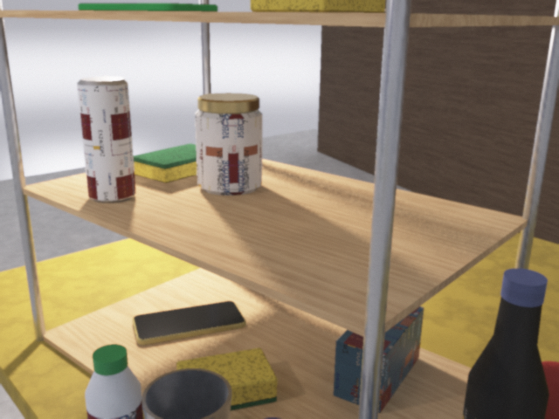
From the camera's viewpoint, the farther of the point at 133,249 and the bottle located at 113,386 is the point at 133,249.
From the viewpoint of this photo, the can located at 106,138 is 612 millimetres away.
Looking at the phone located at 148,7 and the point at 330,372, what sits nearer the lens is the phone located at 148,7.
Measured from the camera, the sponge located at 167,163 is 713 millimetres away.
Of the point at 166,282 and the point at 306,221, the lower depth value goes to the point at 306,221.
